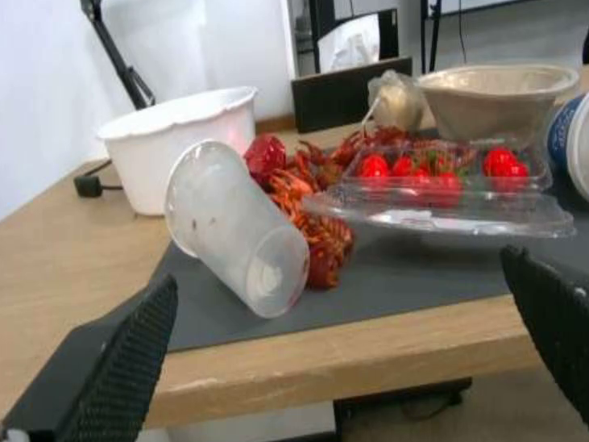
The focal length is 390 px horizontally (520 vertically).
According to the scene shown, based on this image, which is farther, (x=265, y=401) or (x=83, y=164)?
(x=83, y=164)

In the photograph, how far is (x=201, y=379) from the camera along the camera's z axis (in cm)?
25.3

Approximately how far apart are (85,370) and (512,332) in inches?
9.31

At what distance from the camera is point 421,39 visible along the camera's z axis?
230.0cm

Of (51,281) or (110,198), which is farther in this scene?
(110,198)

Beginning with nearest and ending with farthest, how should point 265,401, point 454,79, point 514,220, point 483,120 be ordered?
point 265,401, point 514,220, point 483,120, point 454,79

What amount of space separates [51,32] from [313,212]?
2.456ft

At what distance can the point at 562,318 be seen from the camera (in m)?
0.089

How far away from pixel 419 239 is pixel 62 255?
41.0cm

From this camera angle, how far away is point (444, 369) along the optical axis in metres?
0.240

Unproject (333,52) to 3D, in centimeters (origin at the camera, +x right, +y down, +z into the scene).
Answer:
(7.6, -23.9, 74.9)

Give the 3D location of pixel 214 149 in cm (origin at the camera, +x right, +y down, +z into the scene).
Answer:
(-6.9, -4.6, 34.9)

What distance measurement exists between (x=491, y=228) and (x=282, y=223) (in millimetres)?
151

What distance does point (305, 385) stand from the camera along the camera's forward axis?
0.804 feet

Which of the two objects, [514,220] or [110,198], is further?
[110,198]

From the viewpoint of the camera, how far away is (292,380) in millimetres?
244

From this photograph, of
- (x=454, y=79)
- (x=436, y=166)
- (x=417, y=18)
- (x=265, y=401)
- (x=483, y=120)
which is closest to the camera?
(x=265, y=401)

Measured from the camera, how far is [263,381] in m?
0.245

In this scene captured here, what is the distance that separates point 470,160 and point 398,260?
15.6cm

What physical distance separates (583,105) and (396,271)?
0.603 ft

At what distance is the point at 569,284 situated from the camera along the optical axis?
0.289ft

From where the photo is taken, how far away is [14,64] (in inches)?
31.80

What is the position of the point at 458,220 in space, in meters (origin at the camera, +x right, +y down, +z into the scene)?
(0.126, 0.000, 0.294)
